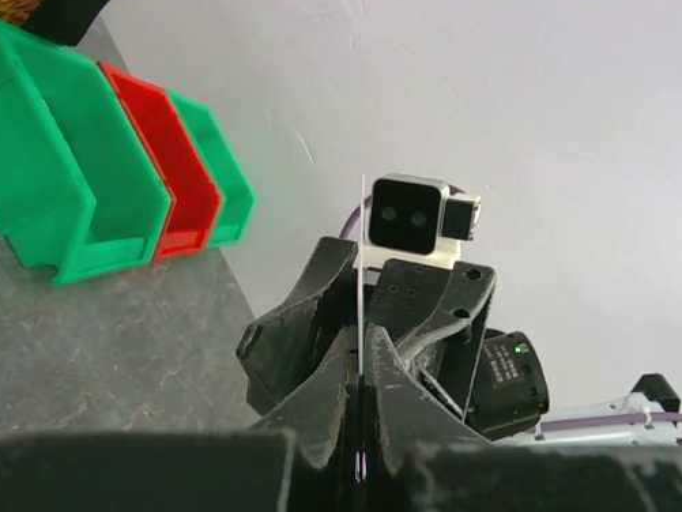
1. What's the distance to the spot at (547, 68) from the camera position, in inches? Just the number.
27.6
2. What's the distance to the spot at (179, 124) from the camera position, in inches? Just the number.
23.7
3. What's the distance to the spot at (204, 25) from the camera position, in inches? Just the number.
30.4
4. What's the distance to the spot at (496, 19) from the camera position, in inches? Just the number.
28.0
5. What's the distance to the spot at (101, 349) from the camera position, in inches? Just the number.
17.0
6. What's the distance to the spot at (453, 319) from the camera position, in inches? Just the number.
9.6
